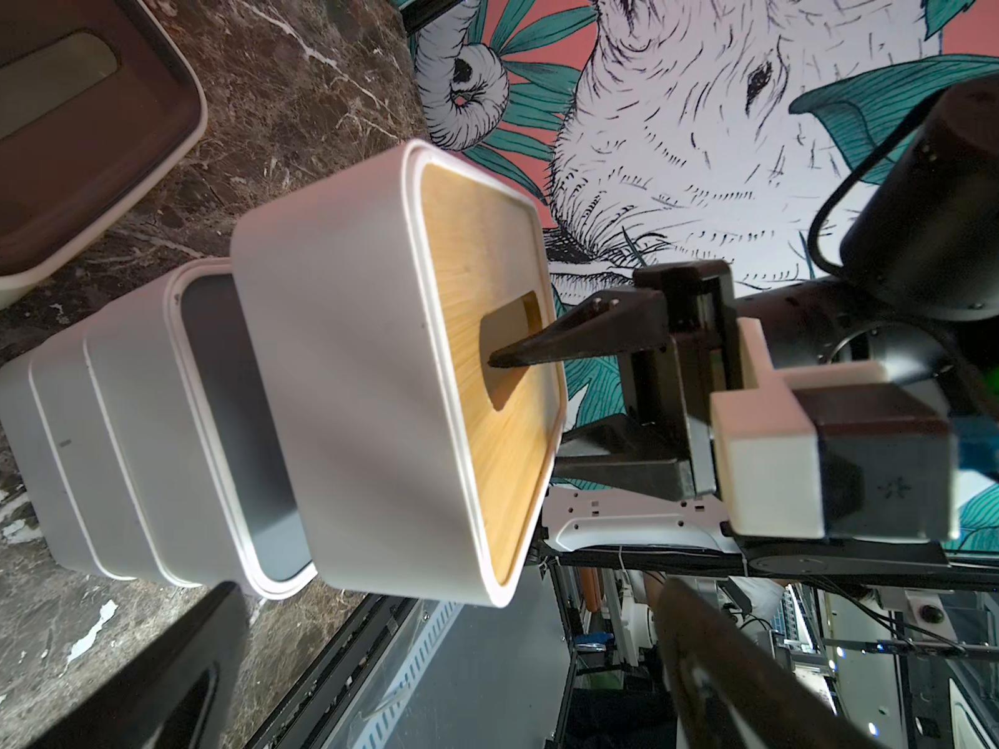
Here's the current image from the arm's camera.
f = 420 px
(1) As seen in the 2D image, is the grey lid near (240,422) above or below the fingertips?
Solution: above
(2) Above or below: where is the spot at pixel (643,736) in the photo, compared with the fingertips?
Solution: below
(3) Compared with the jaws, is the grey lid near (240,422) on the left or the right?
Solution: left
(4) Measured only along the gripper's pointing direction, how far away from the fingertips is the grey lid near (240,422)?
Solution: 6.3cm
